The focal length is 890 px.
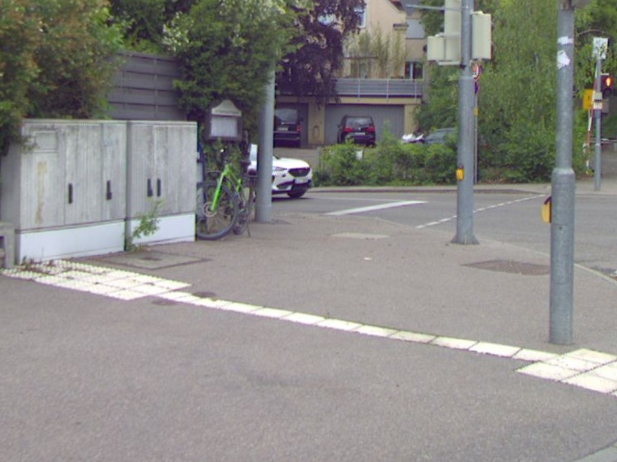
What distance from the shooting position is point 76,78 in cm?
929

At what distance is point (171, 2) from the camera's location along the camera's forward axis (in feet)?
40.5

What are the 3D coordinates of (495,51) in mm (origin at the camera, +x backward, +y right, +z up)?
(-11867, 2473, 2321)

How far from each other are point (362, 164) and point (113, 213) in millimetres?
20204

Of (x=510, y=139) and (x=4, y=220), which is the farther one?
(x=510, y=139)

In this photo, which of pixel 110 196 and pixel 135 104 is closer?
pixel 110 196

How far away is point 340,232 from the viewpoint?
1295cm

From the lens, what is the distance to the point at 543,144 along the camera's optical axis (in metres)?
26.0

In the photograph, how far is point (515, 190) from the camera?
23.9 meters

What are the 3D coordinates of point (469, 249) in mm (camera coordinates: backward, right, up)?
(-11456, 2001, -203)

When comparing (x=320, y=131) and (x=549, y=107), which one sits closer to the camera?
(x=549, y=107)

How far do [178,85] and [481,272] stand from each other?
4434 mm

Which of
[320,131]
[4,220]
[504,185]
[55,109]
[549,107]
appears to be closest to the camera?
[4,220]

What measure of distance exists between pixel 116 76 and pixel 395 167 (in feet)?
62.3

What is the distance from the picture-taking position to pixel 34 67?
775cm

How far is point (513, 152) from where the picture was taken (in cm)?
2663

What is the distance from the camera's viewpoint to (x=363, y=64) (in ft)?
162

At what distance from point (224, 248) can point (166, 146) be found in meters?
1.31

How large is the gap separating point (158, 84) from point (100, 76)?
73.1 inches

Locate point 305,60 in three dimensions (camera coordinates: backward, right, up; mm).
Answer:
(-43457, -151, 8137)

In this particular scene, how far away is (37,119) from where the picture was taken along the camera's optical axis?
27.5 ft

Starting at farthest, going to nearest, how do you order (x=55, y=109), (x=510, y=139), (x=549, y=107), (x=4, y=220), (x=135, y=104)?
(x=510, y=139)
(x=549, y=107)
(x=135, y=104)
(x=55, y=109)
(x=4, y=220)

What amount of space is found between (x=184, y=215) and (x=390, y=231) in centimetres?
394
